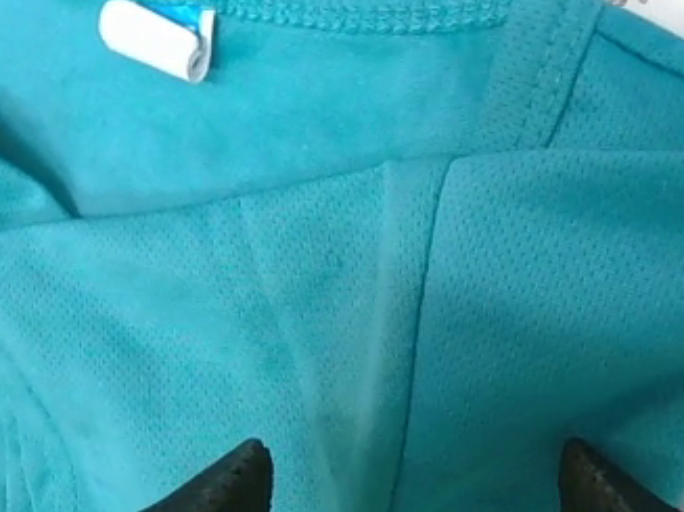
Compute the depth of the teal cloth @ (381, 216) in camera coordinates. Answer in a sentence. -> The picture puts the teal cloth @ (381, 216) at a depth of 15.4 centimetres.
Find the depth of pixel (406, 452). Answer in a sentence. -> The camera sees pixel (406, 452) at a depth of 14.7 centimetres.
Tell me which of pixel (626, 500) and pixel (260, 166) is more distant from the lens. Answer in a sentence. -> Of the two, pixel (626, 500) and pixel (260, 166), the farther is pixel (260, 166).
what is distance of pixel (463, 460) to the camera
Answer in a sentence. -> Measured from the camera, pixel (463, 460) is 14.4 centimetres away.
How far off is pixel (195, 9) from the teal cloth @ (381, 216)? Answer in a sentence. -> The 3D distance between the teal cloth @ (381, 216) and pixel (195, 9) comes to 6.4 centimetres.
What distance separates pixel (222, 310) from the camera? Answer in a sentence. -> Pixel (222, 310) appears at a camera distance of 17.3 centimetres.
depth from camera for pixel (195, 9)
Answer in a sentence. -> Pixel (195, 9) has a depth from the camera of 18.1 centimetres.
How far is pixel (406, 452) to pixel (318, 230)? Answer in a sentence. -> In the real scene, pixel (406, 452) and pixel (318, 230) are separated by 4.6 centimetres, point to point.
